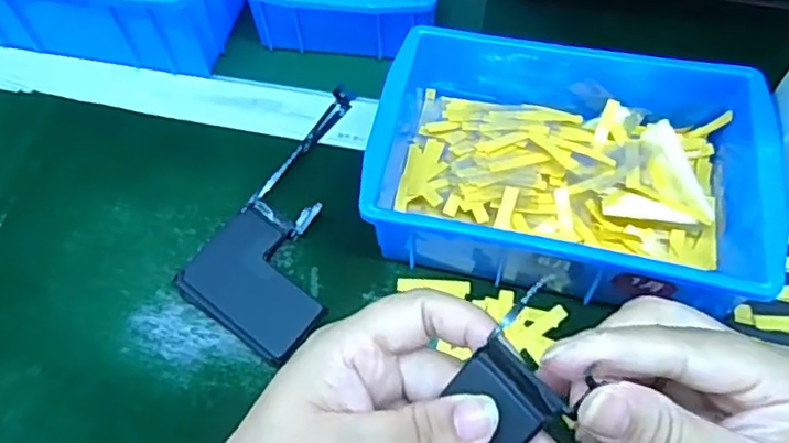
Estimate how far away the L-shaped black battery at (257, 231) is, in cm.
39.6
